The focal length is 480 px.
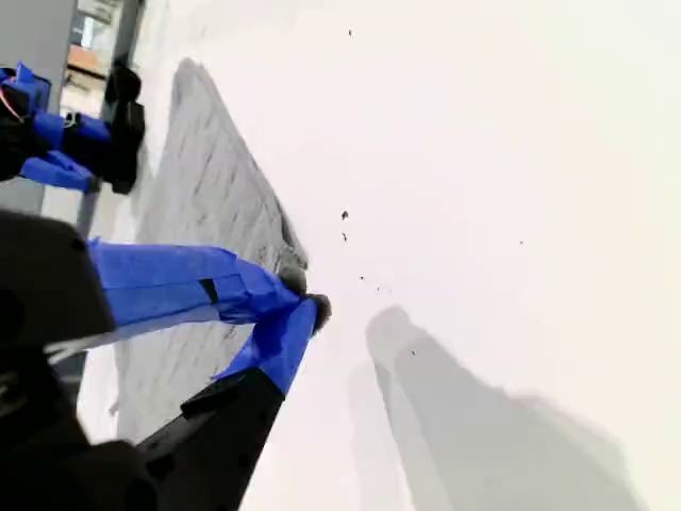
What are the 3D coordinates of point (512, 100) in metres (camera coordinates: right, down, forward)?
(0.043, -0.040, 0.125)

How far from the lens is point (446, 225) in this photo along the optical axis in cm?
13.5

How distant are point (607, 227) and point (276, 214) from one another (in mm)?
147

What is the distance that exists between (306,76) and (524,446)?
0.571ft

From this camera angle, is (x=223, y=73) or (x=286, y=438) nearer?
(x=286, y=438)

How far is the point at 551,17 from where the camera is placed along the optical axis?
11.8 cm

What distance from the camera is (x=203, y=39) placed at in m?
0.376

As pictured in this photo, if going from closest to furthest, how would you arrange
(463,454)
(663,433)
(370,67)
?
(663,433), (463,454), (370,67)

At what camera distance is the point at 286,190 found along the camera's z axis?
0.703 ft

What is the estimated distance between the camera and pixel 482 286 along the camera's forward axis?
0.406ft

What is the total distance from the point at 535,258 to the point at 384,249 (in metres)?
0.051

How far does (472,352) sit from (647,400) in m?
0.040

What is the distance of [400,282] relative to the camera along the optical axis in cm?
14.5

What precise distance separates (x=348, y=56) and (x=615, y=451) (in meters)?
0.160

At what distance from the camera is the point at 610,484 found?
0.093 m

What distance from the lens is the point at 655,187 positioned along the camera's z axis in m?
0.095

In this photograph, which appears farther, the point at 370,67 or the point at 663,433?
the point at 370,67

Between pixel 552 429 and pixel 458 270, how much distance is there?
44 mm

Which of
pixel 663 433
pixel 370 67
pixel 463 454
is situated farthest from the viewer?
pixel 370 67

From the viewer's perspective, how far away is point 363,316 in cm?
15.6

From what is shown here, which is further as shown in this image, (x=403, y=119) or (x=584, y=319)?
(x=403, y=119)

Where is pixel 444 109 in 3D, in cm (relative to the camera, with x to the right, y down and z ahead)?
(2.9, -4.4, 14.3)

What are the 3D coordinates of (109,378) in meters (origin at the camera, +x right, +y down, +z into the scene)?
(-0.224, 0.116, 0.458)
